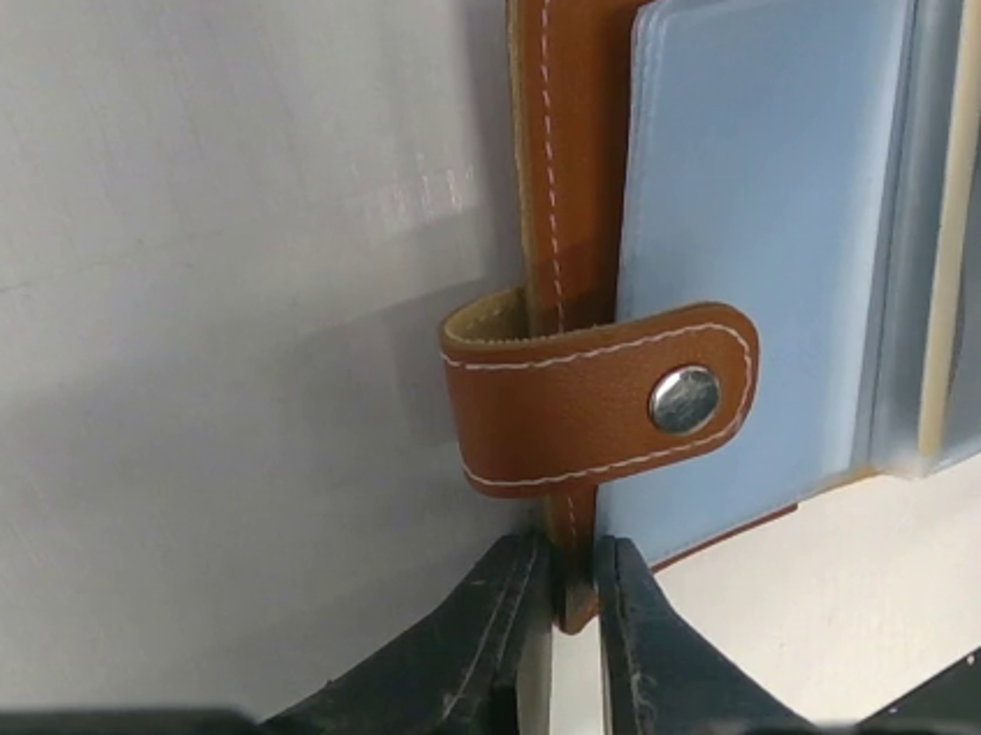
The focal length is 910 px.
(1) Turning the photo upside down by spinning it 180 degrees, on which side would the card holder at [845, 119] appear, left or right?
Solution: left
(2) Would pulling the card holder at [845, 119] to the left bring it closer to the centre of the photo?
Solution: yes
